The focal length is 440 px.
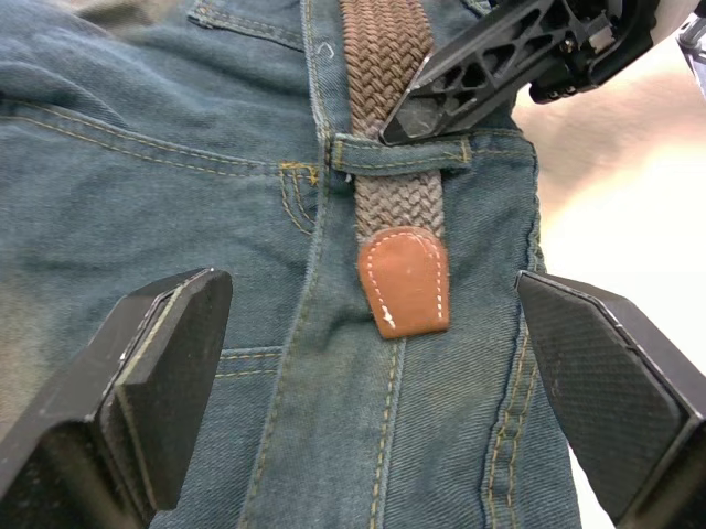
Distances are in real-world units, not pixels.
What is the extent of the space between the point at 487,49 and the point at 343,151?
0.063 metres

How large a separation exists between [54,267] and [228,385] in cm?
7.1

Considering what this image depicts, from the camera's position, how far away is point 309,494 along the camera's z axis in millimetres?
129

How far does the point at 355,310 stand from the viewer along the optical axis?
0.156 metres

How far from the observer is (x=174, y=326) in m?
0.067

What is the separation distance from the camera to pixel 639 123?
0.268m

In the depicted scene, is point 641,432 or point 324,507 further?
point 324,507

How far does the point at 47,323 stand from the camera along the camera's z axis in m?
0.139

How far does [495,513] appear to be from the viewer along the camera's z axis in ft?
0.415

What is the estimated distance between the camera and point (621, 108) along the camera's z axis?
0.274m

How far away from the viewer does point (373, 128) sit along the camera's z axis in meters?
0.166

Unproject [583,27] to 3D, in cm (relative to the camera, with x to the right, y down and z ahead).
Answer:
(8.2, -8.4, 15.2)

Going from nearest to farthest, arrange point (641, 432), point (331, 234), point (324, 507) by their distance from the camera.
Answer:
point (641, 432)
point (324, 507)
point (331, 234)

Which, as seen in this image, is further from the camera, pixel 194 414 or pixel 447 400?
pixel 447 400

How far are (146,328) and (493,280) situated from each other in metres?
0.134

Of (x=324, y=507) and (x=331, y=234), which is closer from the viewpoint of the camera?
(x=324, y=507)

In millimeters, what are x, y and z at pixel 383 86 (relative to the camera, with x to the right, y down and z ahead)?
(12, -68, 167)

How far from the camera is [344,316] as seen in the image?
15.5 centimetres

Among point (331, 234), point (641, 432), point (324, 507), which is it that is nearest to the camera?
point (641, 432)

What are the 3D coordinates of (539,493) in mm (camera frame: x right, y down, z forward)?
(57, 70, 130)

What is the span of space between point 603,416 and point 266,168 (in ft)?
0.493

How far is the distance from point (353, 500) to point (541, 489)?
0.057m

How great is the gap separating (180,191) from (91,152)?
0.116 ft
